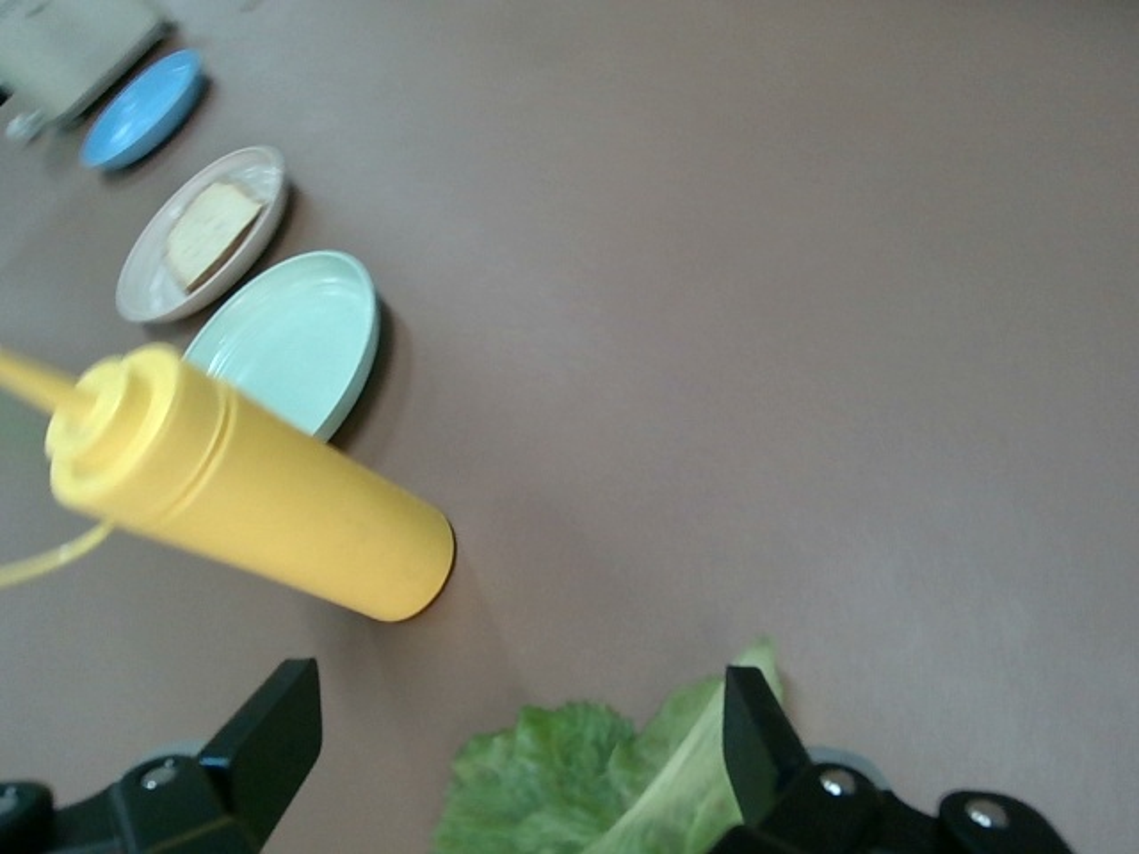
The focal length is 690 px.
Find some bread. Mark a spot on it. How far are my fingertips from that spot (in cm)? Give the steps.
Where the fingertips would meet: pixel (528, 680), depth ~ 16.4 cm
Bread: pixel (207, 232), depth ~ 62.9 cm
Ahead = object depth - fingertip depth = 62.9 - 16.4 = 46.5 cm
Right of the fingertips ~ -32.6 cm
Down from the fingertips ~ -24.2 cm
Distance = sqrt(ahead**2 + right**2 + down**2) = sqrt(46.5**2 + (-32.6)**2 + (-24.2)**2) = 61.7 cm
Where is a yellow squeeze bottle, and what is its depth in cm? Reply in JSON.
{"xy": [161, 452], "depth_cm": 22.2}
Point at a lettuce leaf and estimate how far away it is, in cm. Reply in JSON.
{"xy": [572, 781], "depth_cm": 26.2}
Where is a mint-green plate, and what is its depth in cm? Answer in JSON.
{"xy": [294, 338], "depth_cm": 49.8}
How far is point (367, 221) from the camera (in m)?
0.545
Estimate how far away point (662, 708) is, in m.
0.266
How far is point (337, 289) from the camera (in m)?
0.499
